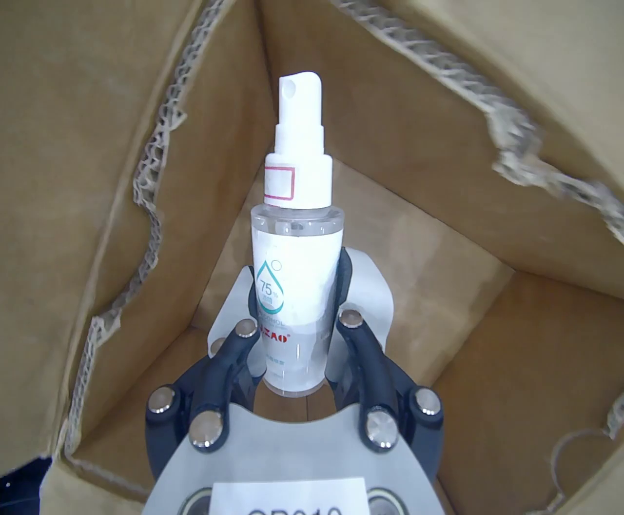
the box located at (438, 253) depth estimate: 248 millimetres
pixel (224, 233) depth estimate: 217 millimetres
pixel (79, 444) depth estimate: 120 millimetres
